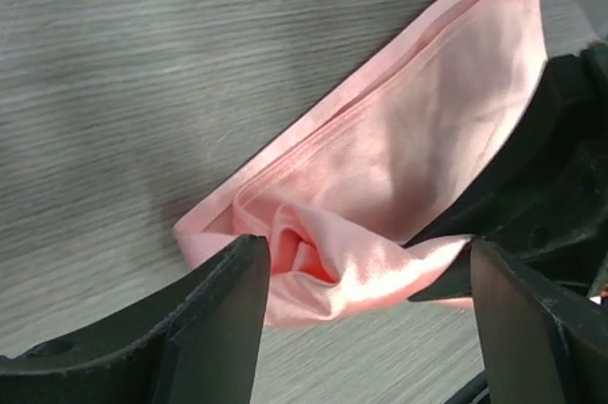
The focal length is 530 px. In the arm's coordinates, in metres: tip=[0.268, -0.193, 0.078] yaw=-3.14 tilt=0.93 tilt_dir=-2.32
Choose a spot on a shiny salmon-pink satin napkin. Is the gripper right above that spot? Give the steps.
Shiny salmon-pink satin napkin: pixel (372, 164)
Spot straight below the gripper: (249, 202)
Gap right in the image ≈ 0.062 m
Gap up in the image ≈ 0.004 m
Image right, in the arm's axes = (cos(yaw), sin(yaw)) = (cos(-3.14), sin(-3.14)) = (-1.000, -0.002)
Image up, in the arm's axes = (-sin(yaw), cos(yaw)) = (0.002, -1.000)
Move = gap right × image right + gap up × image up = 0.062 × (-1.000, -0.002) + 0.004 × (0.002, -1.000) = (-0.062, -0.004) m
New position = tip + move = (0.268, -0.193) + (-0.062, -0.004) = (0.206, -0.197) m
Length of the move = √((-0.062)² + (-0.004)²) = 0.062 m
Lined up (within 0.02 m)? 0.062 ≥ 0.02, so no
